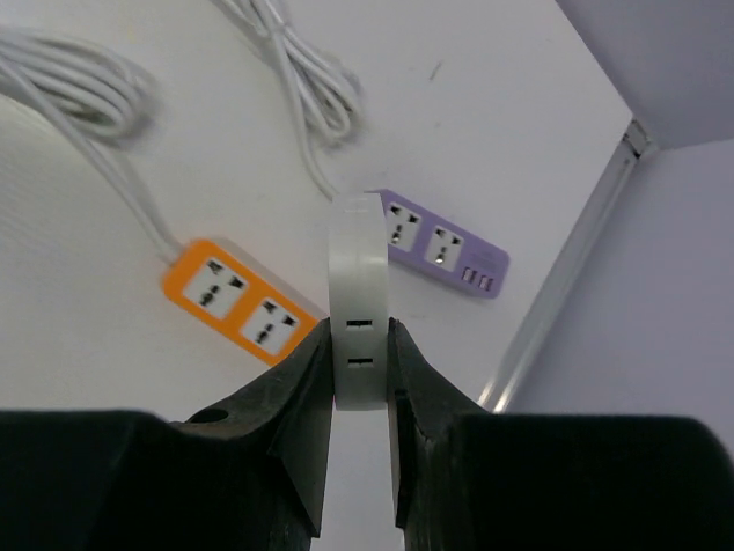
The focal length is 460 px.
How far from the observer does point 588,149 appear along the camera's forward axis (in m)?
0.513

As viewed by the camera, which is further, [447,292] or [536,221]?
[536,221]

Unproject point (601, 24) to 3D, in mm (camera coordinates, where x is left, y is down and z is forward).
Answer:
(-254, -272, 480)

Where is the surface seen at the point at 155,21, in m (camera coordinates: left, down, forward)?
(0.149, -0.179, 0.320)

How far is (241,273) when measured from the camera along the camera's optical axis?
1.092 feet

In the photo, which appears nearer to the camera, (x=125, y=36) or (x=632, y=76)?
(x=125, y=36)

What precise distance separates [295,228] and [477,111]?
0.218m

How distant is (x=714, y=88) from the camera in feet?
1.547

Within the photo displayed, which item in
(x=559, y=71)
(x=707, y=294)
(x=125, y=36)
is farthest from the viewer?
(x=559, y=71)

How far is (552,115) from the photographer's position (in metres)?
0.485

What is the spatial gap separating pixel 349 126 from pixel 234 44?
0.105 m

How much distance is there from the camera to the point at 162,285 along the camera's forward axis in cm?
33.8

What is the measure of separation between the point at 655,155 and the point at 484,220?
30.4 centimetres

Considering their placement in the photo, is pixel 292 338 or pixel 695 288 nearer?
pixel 292 338

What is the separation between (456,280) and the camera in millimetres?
414

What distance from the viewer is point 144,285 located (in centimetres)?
33.3

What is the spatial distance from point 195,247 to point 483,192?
0.280 meters

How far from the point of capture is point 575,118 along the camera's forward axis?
19.71 inches

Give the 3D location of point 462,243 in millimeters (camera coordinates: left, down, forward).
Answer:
(-87, -29, 413)

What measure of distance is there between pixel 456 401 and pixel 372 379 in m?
0.020

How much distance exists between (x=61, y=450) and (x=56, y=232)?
334 mm

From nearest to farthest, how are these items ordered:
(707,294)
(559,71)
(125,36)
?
(125,36)
(707,294)
(559,71)

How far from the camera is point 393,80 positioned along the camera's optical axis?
0.401 meters
